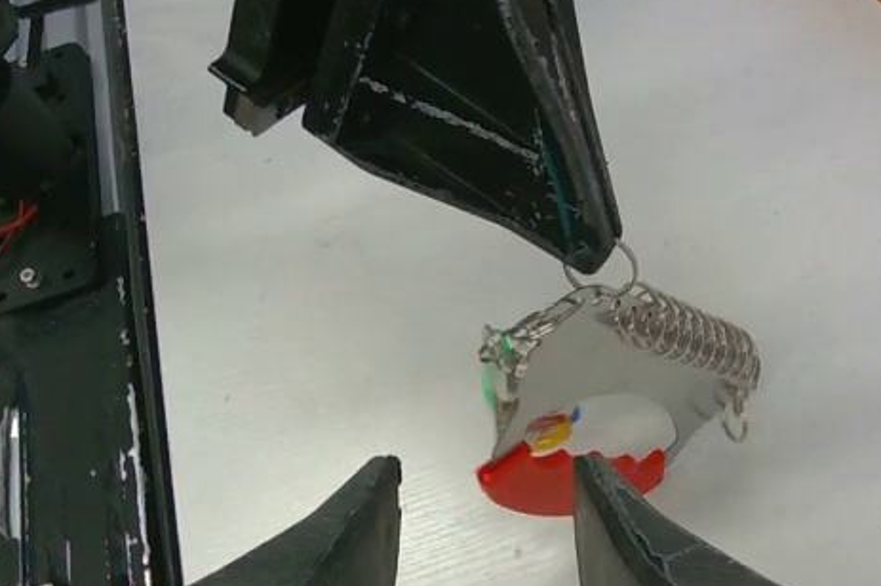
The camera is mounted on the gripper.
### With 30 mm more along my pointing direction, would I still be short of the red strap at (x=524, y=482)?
yes

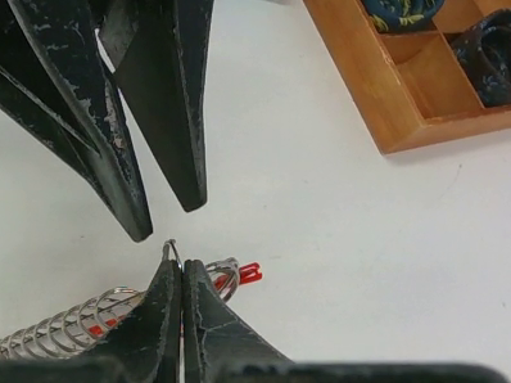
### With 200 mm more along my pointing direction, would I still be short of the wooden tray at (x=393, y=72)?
yes

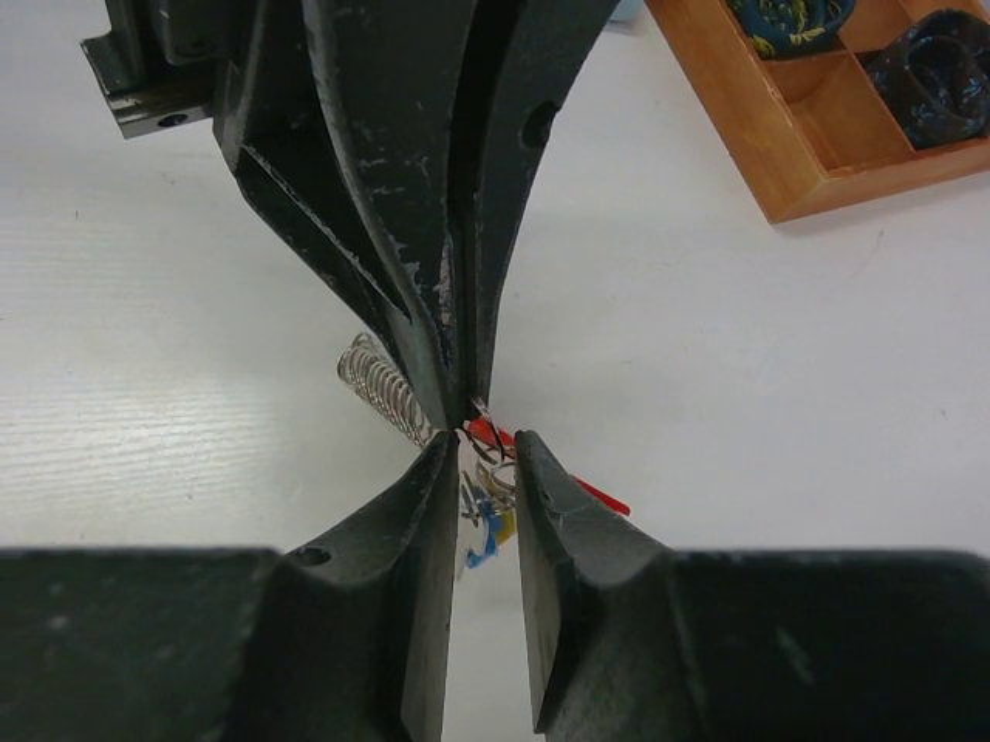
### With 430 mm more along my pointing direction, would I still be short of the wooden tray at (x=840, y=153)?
no

